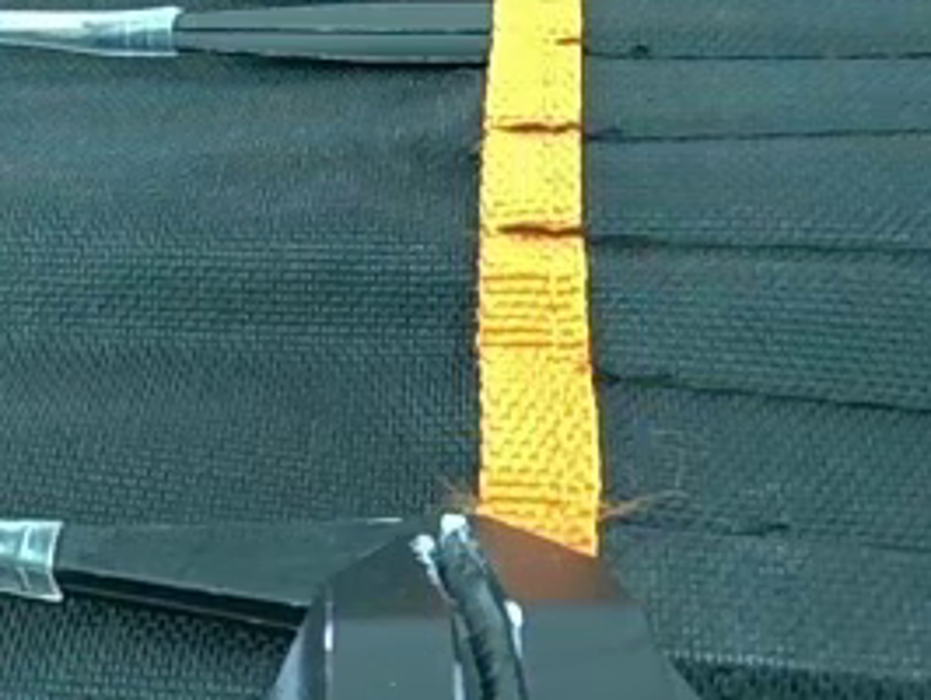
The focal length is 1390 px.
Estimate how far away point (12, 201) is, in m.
0.138
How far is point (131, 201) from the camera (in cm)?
13.6
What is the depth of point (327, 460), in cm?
11.8
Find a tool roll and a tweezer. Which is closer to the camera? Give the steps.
Tool roll: pixel (827, 278), depth ≈ 12.2 cm
Tweezer: pixel (376, 33), depth ≈ 15.2 cm
Comparison: 12.2 < 15.2
Answer: tool roll
